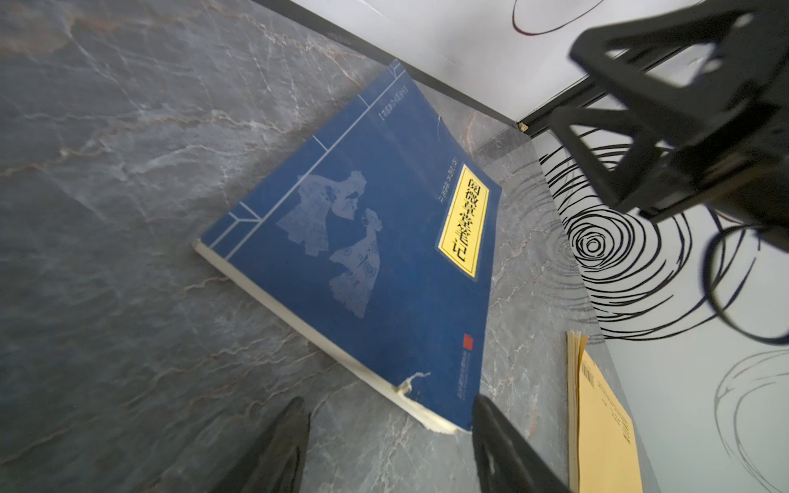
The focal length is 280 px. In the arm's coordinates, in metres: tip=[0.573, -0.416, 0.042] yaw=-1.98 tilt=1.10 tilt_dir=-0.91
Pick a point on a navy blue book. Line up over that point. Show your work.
Navy blue book: at (357, 242)
Going straight down, the gripper lands at: (346, 402)
Gap right in the image ≈ -0.006 m, ignoring height (the point only appears right of the landing spot because of the viewpoint)
Gap up in the image ≈ 0.063 m
Image right, in the arm's axes = (cos(yaw), sin(yaw)) = (cos(-1.98), sin(-1.98)) = (-0.398, -0.917)
Image up, in the arm's axes = (-sin(yaw), cos(yaw)) = (0.917, -0.398)
Move = gap right * image right + gap up * image up = -0.006 * (-0.398, -0.917) + 0.063 * (0.917, -0.398) = (0.060, -0.020) m
Goal = tip + move = (0.573, -0.416) + (0.060, -0.020) = (0.633, -0.436) m
Distance to move = sqrt(0.060^2 + (-0.020)^2) = 0.063 m
Already lined up (within 0.02 m)? 0.063 >= 0.02, so no
